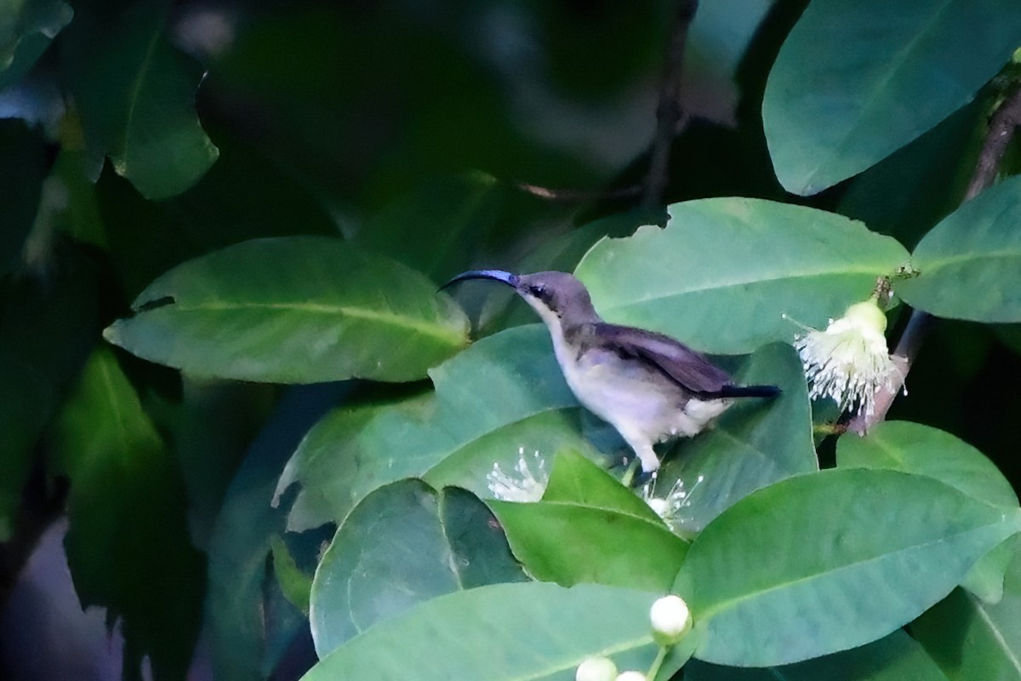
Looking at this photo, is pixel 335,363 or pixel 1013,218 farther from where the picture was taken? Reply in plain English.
The more distant is pixel 335,363.
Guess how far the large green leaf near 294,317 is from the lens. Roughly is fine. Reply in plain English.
The depth is 0.42 metres.
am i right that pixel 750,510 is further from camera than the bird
No.
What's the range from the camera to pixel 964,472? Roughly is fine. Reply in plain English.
Close to 0.35 metres.
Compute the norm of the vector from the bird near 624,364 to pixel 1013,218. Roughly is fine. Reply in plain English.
Looks like 0.11 metres.
